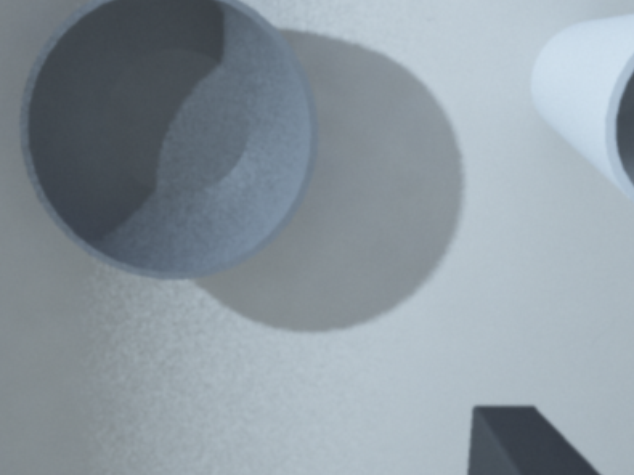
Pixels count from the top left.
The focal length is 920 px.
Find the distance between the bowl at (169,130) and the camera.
Looks like 374 millimeters.
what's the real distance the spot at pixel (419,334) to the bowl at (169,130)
Approximately 140 millimeters.
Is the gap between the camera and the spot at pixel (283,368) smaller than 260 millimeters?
No
